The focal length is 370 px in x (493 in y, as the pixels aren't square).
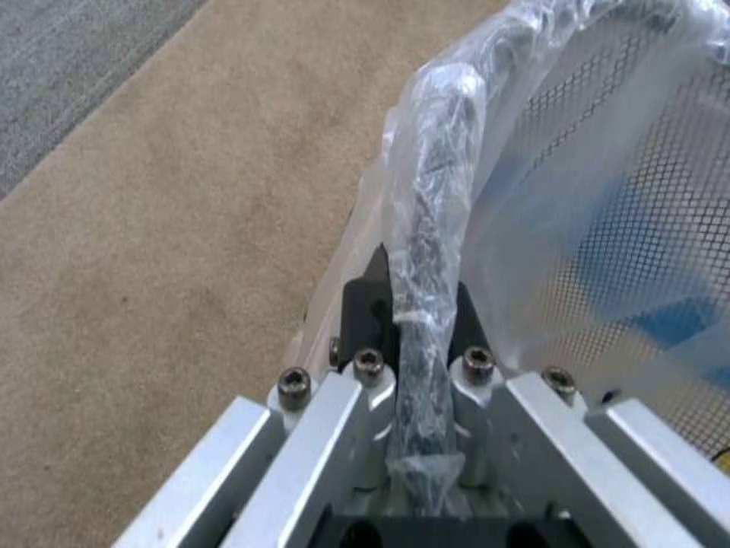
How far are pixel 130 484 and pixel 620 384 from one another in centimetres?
43.1

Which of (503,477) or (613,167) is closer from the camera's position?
(503,477)

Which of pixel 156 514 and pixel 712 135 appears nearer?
pixel 156 514

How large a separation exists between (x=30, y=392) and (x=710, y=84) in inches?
22.11

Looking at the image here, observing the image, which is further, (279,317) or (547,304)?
(279,317)

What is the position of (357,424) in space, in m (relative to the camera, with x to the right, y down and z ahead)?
(-0.002, 0.026, 0.086)

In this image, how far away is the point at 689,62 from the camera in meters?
0.14

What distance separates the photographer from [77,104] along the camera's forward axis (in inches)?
21.34

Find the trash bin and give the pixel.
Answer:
(433, 228)

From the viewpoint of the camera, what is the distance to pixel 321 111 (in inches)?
24.14

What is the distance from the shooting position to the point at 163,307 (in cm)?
44.6

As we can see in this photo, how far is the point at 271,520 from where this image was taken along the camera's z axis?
0.06 meters

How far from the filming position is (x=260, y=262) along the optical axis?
493mm

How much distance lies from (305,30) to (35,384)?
1.875 ft

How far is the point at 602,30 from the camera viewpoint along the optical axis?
0.13 meters

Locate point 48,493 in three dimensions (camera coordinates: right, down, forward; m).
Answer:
(-0.307, 0.158, 0.355)

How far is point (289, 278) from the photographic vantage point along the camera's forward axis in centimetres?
49.3

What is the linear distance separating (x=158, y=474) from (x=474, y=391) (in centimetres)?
39.4
